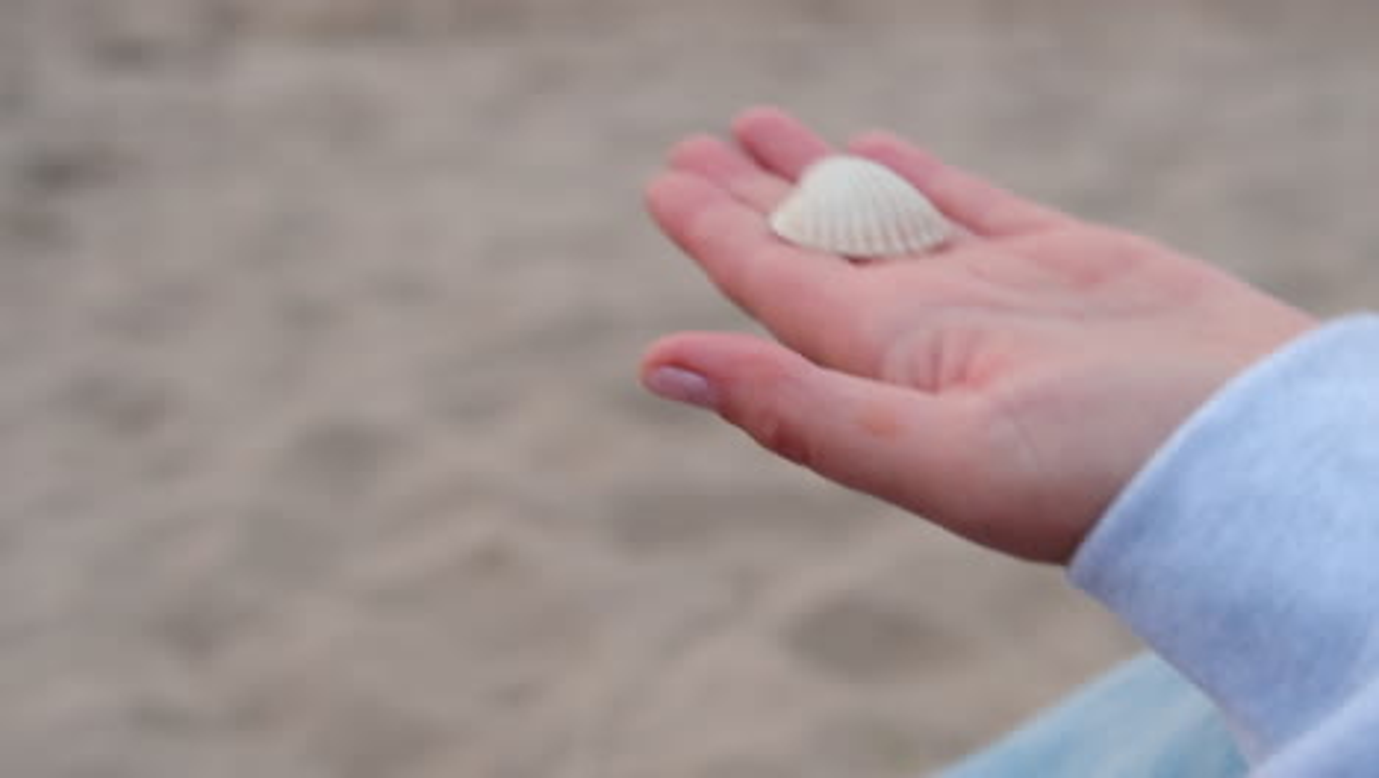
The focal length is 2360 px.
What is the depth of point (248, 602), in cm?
77.0
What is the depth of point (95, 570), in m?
0.791
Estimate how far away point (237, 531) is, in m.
0.808
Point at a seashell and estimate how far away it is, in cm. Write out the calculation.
Location: (858, 210)
Endpoints: (785, 201), (950, 225)
Size in the image = √((950 − 785)² + (225 − 201)²) = 167 px
Physical size ≈ 4.2 cm
Depth = focal length × physical size / size in the image = 2360 × 4.2 / 167 = 59.4 cm
